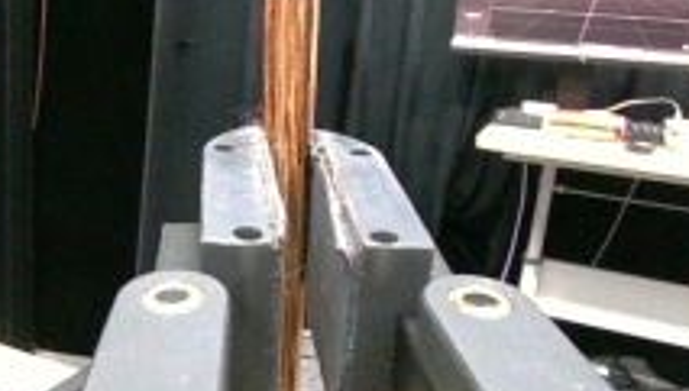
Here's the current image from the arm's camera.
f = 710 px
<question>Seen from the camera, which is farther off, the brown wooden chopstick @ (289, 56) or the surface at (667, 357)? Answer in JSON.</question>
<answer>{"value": "surface at (667, 357)"}</answer>
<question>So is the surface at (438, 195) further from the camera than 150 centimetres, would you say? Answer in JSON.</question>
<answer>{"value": true}</answer>
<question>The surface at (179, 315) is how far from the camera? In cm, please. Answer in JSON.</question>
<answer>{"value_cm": 7}</answer>
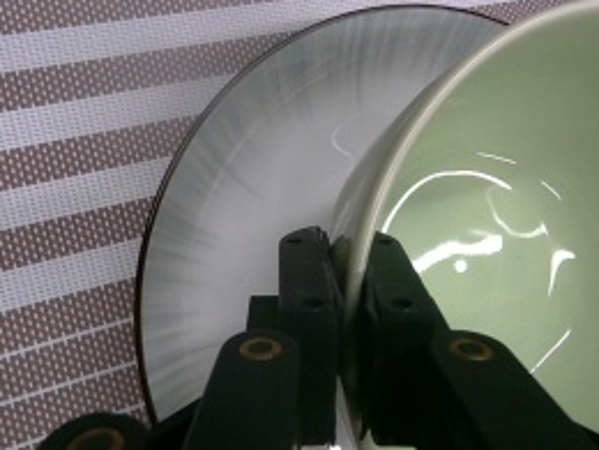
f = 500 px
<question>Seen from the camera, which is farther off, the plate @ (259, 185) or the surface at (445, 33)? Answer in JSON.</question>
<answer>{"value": "surface at (445, 33)"}</answer>
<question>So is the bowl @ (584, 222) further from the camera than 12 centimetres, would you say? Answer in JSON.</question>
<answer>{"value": true}</answer>
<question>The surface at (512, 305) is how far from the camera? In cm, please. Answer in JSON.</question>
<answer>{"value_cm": 18}</answer>
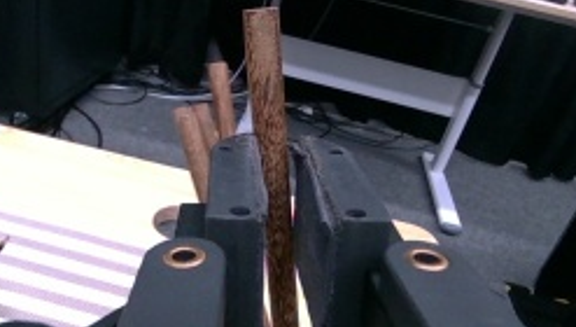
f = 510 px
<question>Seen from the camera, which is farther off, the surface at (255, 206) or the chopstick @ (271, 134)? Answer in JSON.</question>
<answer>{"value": "chopstick @ (271, 134)"}</answer>
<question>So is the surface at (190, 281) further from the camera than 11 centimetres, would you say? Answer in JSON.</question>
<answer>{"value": false}</answer>
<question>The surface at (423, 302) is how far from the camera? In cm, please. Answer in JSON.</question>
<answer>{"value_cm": 6}</answer>
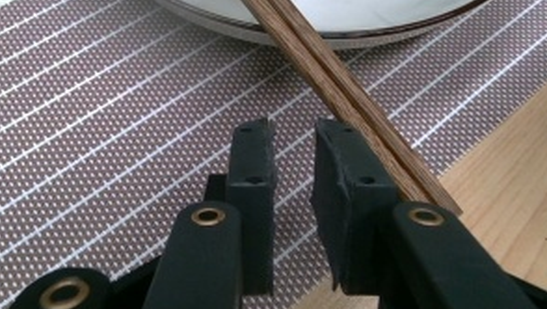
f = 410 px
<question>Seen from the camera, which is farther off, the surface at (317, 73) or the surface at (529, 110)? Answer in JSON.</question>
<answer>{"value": "surface at (529, 110)"}</answer>
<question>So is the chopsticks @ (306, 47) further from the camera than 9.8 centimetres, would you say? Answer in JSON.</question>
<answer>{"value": true}</answer>
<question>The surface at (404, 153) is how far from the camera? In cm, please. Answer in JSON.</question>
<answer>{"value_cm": 12}</answer>
